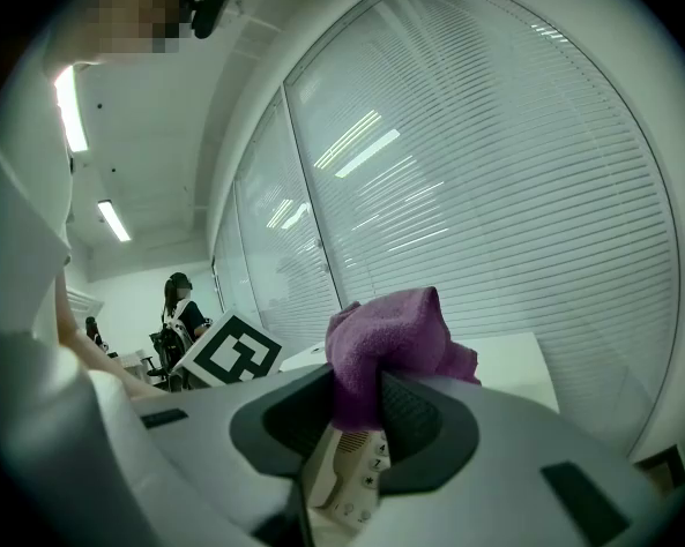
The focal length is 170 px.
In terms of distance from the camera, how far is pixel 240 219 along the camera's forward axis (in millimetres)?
1529

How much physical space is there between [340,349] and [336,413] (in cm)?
4.4

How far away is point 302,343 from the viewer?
40.27 inches

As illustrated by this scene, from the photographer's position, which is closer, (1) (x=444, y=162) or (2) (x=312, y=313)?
(1) (x=444, y=162)

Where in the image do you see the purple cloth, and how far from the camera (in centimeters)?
(388,336), 8.8 centimeters

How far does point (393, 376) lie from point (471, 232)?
1.435ft

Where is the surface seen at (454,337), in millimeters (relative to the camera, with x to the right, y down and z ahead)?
(321, 186, 429)

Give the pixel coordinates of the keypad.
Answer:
(375, 464)

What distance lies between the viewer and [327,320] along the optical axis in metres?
0.794

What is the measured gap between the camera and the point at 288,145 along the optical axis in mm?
829

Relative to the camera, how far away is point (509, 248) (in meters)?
0.303

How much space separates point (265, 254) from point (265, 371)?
46.83 inches

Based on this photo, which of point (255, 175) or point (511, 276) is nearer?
point (511, 276)

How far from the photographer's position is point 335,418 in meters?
0.092

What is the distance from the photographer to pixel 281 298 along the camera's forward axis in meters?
1.105

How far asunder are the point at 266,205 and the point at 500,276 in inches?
49.59

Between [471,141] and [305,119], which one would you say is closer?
[471,141]

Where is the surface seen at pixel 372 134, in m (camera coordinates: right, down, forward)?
(0.095, -0.473, 0.494)

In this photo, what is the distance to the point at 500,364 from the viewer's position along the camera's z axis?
246 mm
